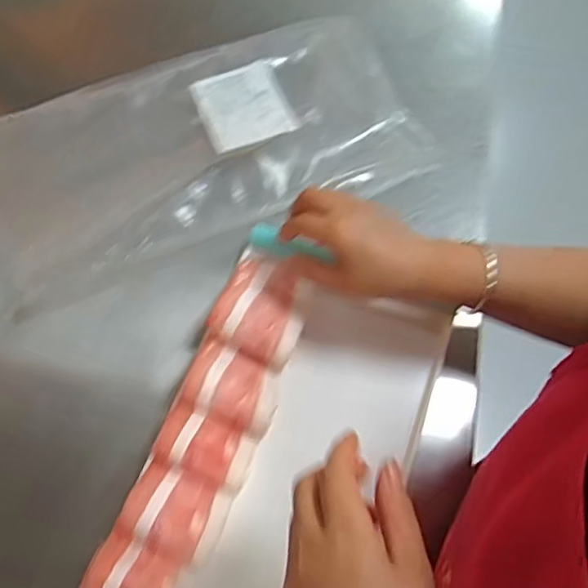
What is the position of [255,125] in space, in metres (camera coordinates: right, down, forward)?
(-0.038, -0.163, 0.564)

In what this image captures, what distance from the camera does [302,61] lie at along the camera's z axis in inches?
23.98

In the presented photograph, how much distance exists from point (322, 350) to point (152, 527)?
190 millimetres

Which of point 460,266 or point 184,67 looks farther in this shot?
point 184,67

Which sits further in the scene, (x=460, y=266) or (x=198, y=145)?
(x=198, y=145)

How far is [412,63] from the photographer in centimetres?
62.6

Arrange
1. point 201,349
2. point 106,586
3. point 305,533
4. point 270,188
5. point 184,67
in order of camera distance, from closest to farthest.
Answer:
1. point 305,533
2. point 106,586
3. point 201,349
4. point 270,188
5. point 184,67

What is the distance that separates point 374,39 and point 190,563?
0.531 meters

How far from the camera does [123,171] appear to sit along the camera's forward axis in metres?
0.559

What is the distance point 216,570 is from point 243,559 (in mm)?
21

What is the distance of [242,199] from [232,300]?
10.6cm

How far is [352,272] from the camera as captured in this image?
0.431m

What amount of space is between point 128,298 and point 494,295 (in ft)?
1.119

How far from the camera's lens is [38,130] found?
580mm

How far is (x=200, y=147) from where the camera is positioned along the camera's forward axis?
0.563 metres

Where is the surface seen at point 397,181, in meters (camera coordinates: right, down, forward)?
(0.101, -0.110, 0.569)

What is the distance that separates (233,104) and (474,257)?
0.297 m

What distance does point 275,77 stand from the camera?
59.3 cm

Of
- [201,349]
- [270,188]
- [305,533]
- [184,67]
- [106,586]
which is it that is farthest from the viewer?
[184,67]

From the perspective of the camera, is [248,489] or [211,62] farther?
[211,62]

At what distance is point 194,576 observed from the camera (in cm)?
42.4

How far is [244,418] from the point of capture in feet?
1.510

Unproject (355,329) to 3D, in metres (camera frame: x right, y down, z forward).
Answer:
(0.053, 0.031, 0.504)
